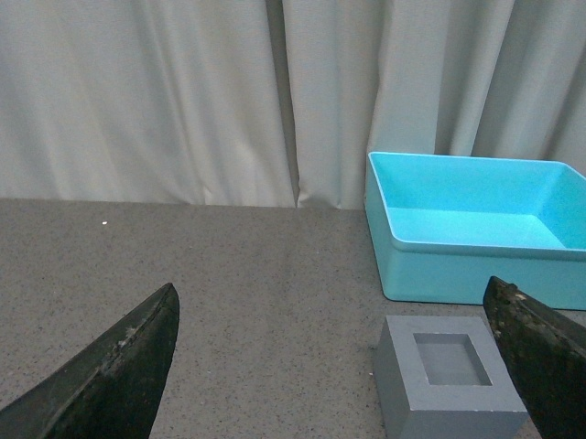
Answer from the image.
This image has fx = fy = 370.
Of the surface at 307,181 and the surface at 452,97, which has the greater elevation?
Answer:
The surface at 452,97
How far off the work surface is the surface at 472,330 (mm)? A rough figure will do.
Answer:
78 millimetres
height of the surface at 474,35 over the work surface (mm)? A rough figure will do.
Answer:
281 millimetres
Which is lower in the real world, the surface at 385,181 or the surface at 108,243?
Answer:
The surface at 108,243
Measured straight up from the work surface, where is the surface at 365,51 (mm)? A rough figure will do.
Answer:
255 millimetres
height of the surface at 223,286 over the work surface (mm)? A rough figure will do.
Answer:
0 millimetres
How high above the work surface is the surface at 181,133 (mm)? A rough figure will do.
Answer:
125 millimetres
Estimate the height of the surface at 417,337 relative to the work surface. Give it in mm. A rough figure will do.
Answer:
73 millimetres
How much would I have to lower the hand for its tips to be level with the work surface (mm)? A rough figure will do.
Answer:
264 millimetres
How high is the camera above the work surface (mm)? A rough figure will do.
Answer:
336 millimetres
